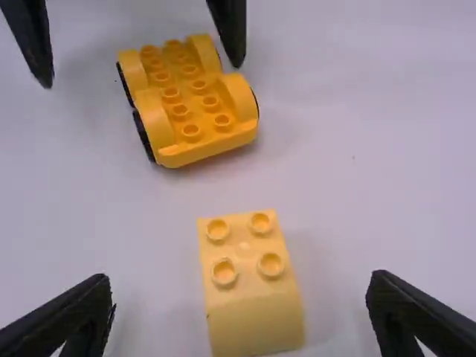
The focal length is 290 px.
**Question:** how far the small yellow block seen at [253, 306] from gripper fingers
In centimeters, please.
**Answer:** 0.7cm.

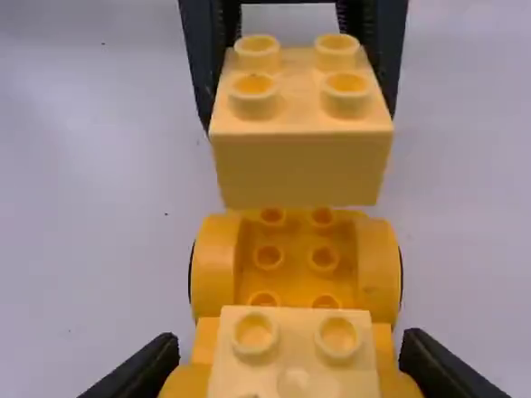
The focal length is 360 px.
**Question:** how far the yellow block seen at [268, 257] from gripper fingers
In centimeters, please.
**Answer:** 2.7cm.

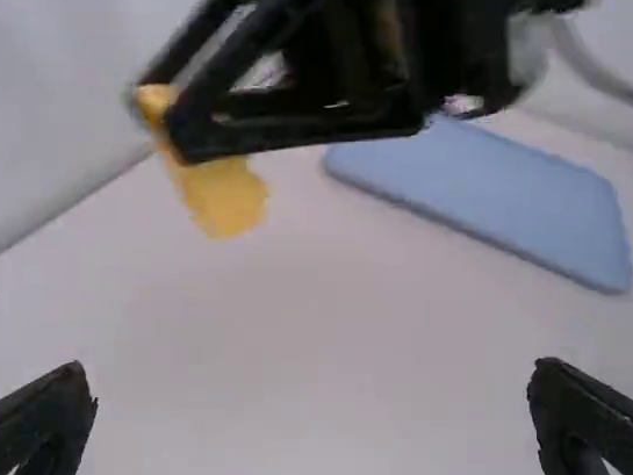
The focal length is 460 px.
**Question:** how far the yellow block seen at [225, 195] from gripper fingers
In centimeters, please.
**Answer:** 7.2cm.

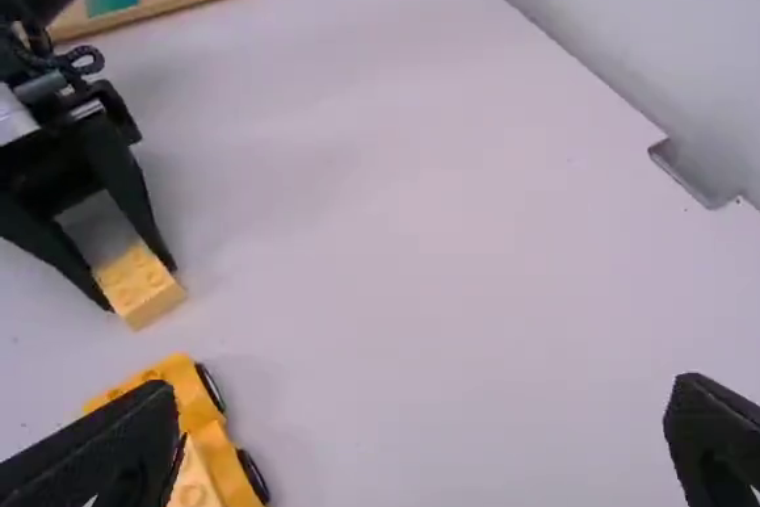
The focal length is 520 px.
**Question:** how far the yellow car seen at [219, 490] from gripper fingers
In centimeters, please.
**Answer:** 15.6cm.

